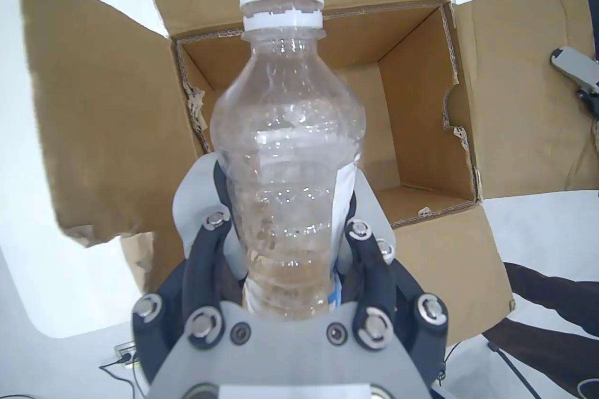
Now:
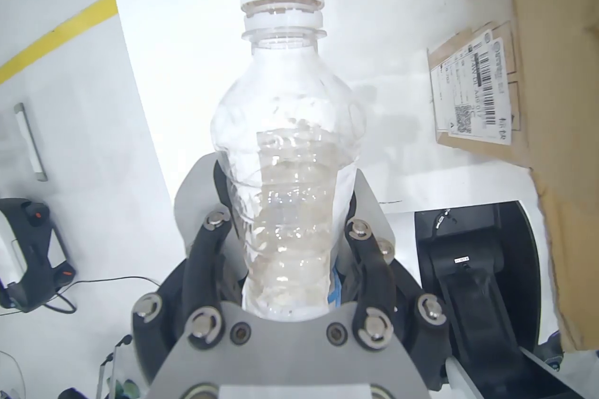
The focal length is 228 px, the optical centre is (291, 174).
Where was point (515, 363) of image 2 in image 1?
hidden
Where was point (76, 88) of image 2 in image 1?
out of view
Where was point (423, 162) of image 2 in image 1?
hidden
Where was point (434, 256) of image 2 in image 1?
hidden
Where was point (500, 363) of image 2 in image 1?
hidden
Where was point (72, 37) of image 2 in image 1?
out of view
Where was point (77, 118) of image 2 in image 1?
out of view
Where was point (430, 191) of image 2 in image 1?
hidden
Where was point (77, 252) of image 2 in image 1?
out of view
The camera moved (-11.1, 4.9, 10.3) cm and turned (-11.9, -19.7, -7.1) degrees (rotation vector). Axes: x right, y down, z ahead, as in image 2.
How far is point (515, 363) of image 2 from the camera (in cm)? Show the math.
Match in image 1: hidden, so can't triangulate
Estimated depth ≈ 55.2 cm
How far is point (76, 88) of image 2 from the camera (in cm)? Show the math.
Match in image 1: out of view, so can't triangulate
Estimated depth ≈ 111.0 cm
